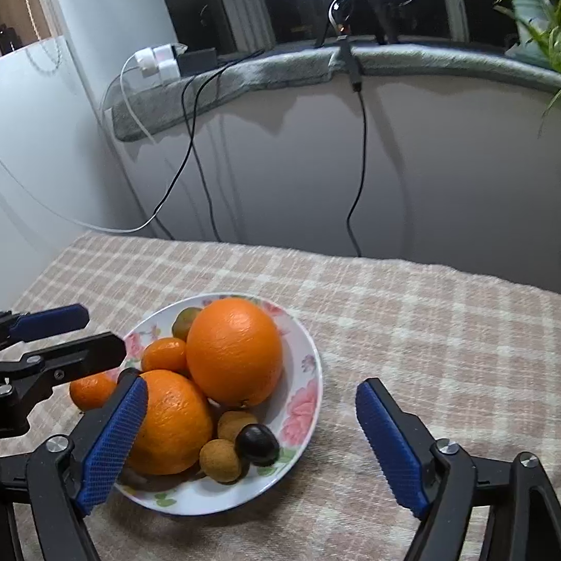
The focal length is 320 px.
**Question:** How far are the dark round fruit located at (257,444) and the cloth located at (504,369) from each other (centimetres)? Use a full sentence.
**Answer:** Measured point to point, the dark round fruit located at (257,444) and the cloth located at (504,369) are 19.3 cm apart.

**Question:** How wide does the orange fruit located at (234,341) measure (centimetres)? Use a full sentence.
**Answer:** The width across the orange fruit located at (234,341) works out to 6.1 cm.

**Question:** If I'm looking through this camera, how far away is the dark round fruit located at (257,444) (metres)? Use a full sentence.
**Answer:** The dark round fruit located at (257,444) is at a depth of 0.164 m.

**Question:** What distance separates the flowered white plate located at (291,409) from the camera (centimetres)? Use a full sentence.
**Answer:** Along the camera's viewing axis, the flowered white plate located at (291,409) is 19.3 cm out.

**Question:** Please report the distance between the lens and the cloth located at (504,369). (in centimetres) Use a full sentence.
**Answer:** The cloth located at (504,369) sits 18.1 cm from the camera.

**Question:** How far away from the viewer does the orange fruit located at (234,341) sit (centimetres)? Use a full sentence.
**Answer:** The camera sees the orange fruit located at (234,341) at a depth of 18.7 cm.

